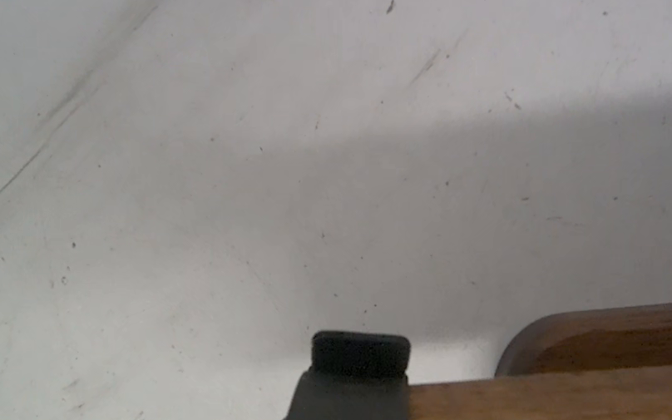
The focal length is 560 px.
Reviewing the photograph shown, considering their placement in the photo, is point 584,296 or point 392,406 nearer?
point 392,406

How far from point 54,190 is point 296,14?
98mm

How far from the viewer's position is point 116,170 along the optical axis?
0.614 feet

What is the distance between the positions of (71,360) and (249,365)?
6.3 centimetres

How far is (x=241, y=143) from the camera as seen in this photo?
0.602 feet

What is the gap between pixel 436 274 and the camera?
0.580 ft

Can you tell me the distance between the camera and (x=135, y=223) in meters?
0.186

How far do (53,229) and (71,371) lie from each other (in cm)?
4.6

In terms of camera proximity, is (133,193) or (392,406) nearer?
(392,406)

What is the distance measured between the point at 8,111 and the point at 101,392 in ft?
0.314

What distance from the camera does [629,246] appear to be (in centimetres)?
17.2

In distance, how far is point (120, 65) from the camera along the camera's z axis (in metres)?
0.188

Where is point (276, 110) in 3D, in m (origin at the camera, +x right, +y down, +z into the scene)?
(-0.019, -0.029, 0.183)

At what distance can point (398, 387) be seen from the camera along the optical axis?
0.102m

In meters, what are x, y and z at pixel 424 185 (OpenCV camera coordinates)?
(0.028, -0.006, 0.178)

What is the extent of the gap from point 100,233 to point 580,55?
0.528ft

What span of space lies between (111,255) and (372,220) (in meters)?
0.089

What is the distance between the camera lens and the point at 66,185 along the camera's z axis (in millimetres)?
189

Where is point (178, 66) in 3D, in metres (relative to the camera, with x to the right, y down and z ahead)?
(-0.051, -0.043, 0.186)

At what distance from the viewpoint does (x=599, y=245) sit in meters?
0.173

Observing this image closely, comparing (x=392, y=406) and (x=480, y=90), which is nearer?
(x=392, y=406)
